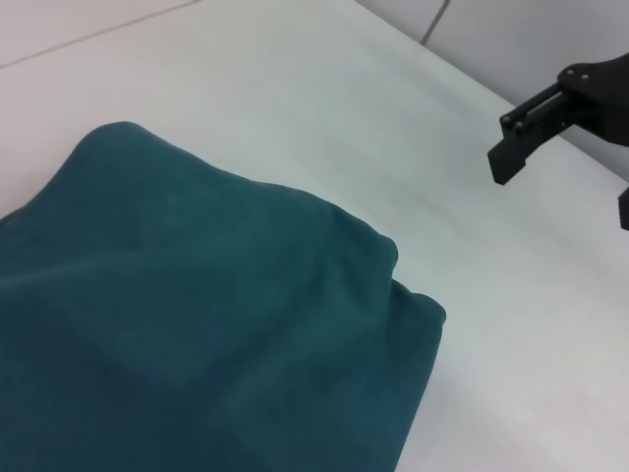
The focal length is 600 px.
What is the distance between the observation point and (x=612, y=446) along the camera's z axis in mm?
389

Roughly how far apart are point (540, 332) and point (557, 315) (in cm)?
3.2

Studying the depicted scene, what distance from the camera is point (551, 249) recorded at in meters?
0.518

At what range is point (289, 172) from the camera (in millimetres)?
448

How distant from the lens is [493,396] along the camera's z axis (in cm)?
37.6

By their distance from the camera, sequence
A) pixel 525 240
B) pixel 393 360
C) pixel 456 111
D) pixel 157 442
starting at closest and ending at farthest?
pixel 157 442, pixel 393 360, pixel 525 240, pixel 456 111

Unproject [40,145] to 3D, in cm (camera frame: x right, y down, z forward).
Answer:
(-16.2, -5.7, 36.8)

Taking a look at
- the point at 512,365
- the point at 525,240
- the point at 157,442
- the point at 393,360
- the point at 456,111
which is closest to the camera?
the point at 157,442

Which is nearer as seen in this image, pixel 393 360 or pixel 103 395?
pixel 103 395

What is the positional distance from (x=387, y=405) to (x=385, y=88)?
372mm

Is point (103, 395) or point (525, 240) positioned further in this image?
point (525, 240)

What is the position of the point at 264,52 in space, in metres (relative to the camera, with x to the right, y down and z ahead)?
(-0.039, -0.171, 0.551)

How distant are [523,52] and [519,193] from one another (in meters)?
0.191

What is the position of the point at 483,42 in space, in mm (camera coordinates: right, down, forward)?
(195, -219, 672)

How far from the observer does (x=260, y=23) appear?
1.915 ft

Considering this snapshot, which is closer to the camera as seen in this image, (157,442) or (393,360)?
(157,442)

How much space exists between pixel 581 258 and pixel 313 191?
25.4cm

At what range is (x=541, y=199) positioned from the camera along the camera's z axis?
0.570 meters

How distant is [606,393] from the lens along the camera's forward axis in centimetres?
42.0

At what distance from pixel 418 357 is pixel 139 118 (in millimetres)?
250

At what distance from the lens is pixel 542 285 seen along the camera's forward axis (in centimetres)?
47.7

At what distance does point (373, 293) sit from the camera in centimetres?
34.5

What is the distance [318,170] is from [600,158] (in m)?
0.385
